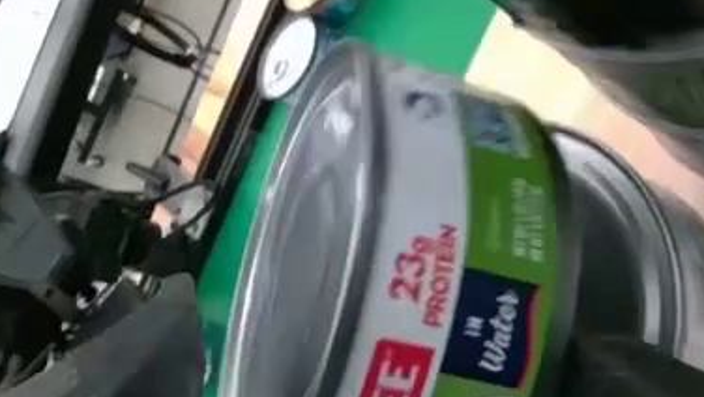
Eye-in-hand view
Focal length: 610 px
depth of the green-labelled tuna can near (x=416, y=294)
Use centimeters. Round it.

8 cm.

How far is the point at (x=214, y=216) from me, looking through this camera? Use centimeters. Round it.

64 cm.

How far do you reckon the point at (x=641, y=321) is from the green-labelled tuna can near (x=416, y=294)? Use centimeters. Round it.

5 cm.

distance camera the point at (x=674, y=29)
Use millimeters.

78 mm.

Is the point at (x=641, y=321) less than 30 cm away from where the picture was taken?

Yes.

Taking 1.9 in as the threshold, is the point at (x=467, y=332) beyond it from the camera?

Yes.

